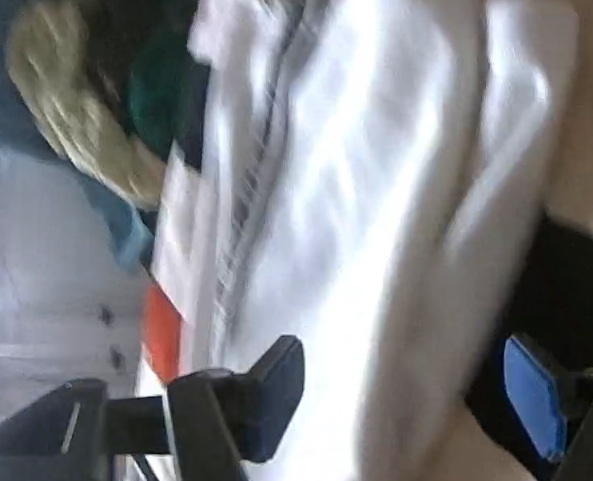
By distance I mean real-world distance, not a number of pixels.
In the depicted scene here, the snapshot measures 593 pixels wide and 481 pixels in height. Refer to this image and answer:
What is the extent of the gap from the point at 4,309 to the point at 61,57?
2.510 feet

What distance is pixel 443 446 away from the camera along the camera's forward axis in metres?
0.228

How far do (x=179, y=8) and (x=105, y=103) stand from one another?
0.248m

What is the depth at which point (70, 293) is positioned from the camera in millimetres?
1670

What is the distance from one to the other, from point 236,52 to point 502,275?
311 millimetres

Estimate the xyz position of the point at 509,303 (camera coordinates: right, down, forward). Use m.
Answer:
(0.077, 0.024, 0.208)

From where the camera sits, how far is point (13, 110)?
1.392 meters

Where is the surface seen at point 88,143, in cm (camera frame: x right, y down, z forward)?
(-45.1, -20.0, 121.2)

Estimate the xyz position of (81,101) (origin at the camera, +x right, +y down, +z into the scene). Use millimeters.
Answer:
(-467, -287, 1189)

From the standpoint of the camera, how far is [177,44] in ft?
3.644

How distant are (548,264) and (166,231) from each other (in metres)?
0.422

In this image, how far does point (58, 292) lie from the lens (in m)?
1.656

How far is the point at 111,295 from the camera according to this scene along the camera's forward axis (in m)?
1.709

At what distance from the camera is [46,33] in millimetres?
1220

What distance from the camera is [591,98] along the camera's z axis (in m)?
0.180

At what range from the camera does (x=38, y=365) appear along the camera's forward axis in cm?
158.5

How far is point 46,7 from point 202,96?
3.199 feet
